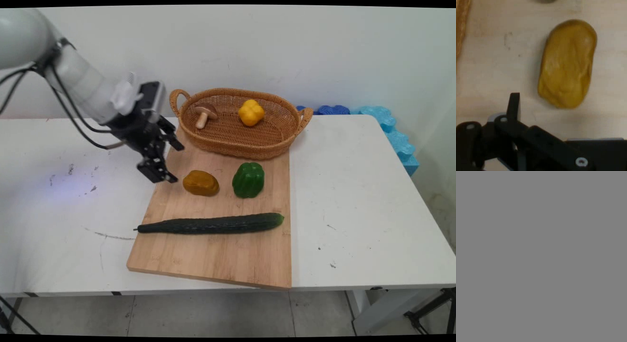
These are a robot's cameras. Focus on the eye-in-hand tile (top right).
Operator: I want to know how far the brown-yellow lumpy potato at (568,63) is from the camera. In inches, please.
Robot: Approximately 10.2 inches.
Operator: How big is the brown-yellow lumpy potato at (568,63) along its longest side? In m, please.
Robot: close to 0.096 meters
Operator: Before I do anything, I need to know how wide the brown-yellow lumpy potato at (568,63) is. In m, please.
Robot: Close to 0.052 meters.
